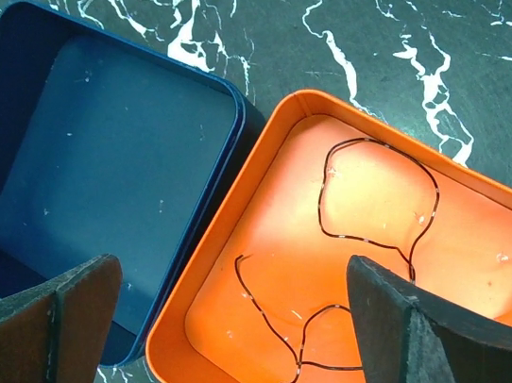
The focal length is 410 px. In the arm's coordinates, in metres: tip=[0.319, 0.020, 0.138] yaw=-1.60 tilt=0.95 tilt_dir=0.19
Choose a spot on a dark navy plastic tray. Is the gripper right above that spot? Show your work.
Dark navy plastic tray: pixel (105, 136)
Going straight down, the gripper lands at: (292, 249)
Error right in the picture: about -0.140 m
Error up in the picture: about 0.085 m
Picture right, in the arm's axes = (cos(yaw), sin(yaw)) = (cos(-1.60), sin(-1.60)) = (-0.029, -1.000)
Picture up, in the arm's axes = (-sin(yaw), cos(yaw)) = (1.000, -0.029)
Move = error right * picture right + error up * picture up = -0.140 * (-0.029, -1.000) + 0.085 * (1.000, -0.029) = (0.089, 0.138) m
Goal = tip + move = (0.319, 0.020) + (0.089, 0.138) = (0.408, 0.158) m
Length of the move = sqrt(0.089^2 + 0.138^2) = 0.164 m
Lined up (within 0.02 m)? 0.164 >= 0.02, so no
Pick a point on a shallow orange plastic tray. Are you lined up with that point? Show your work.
Shallow orange plastic tray: pixel (503, 248)
Going straight down, the gripper lands at: (292, 249)
Error right in the picture: about 0.123 m
Error up in the picture: about 0.001 m
Picture right, in the arm's axes = (cos(yaw), sin(yaw)) = (cos(-1.60), sin(-1.60)) = (-0.029, -1.000)
Picture up, in the arm's axes = (-sin(yaw), cos(yaw)) = (1.000, -0.029)
Move = error right * picture right + error up * picture up = 0.123 * (-0.029, -1.000) + 0.001 * (1.000, -0.029) = (-0.003, -0.123) m
Goal = tip + move = (0.319, 0.020) + (-0.003, -0.123) = (0.316, -0.103) m
Length of the move = sqrt((-0.003)^2 + (-0.123)^2) = 0.123 m
Lined up (within 0.02 m)? 0.123 >= 0.02, so no
